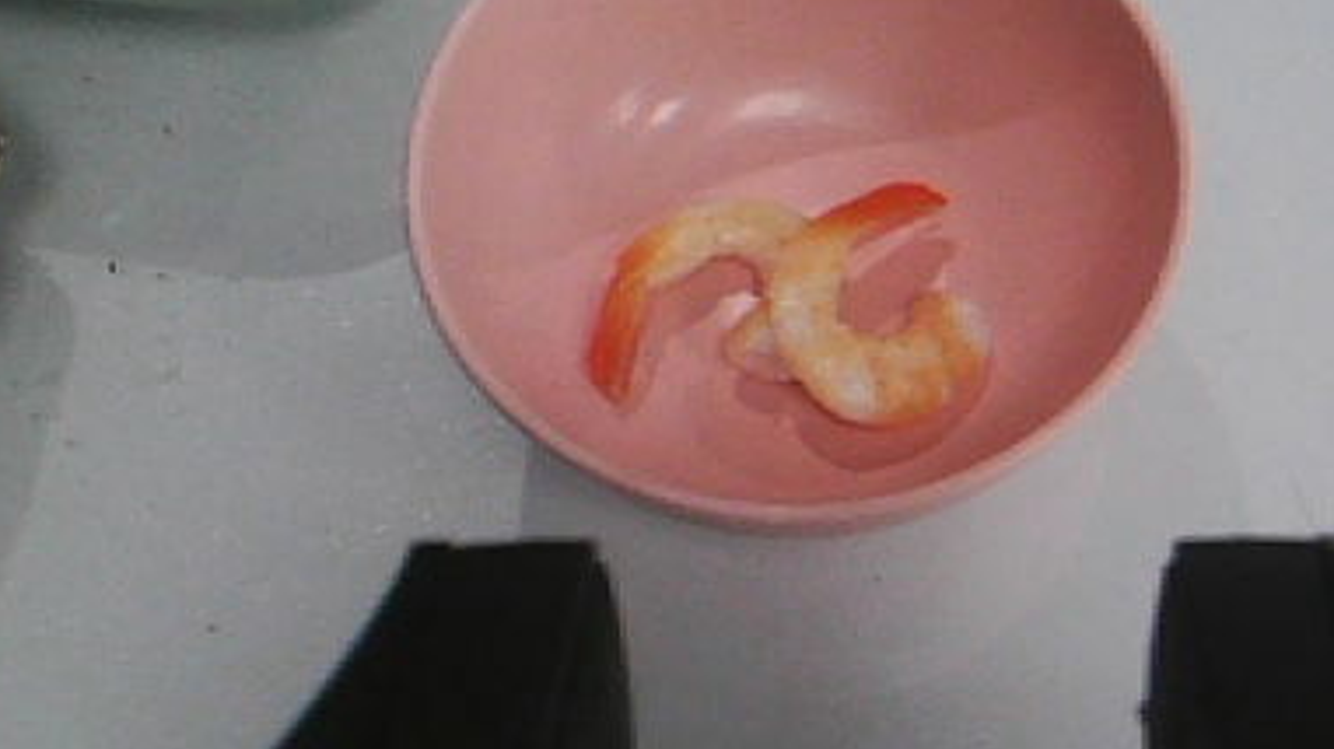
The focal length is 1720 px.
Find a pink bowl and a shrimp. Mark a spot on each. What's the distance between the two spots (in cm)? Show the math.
Pink bowl: at (800, 26), depth ≈ 34.2 cm
Shrimp: at (744, 229), depth ≈ 33.7 cm
Difference across the image ≈ 4.2 cm
Depth difference = 34.2 - 33.7 = 0.5 cm
Distance = √(difference across the image² + depth difference²) = √(4.2² + 0.5²) = 4.2 cm
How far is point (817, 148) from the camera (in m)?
0.347
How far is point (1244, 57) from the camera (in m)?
0.373
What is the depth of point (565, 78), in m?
0.326
